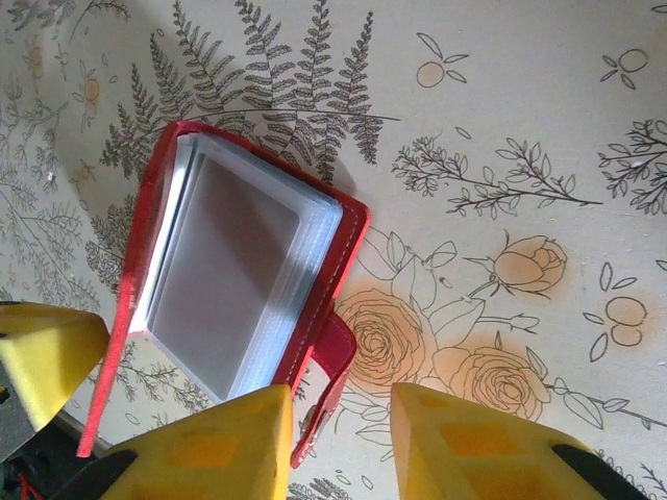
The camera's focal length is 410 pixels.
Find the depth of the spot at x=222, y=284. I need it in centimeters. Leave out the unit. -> 15.2
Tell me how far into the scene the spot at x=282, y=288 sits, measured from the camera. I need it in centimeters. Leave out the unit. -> 13.9
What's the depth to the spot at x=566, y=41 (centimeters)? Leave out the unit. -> 10.8
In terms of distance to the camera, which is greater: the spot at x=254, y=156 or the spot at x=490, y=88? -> spot at x=254, y=156
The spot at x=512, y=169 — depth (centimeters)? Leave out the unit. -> 11.7
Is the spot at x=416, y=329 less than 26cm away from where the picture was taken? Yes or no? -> yes
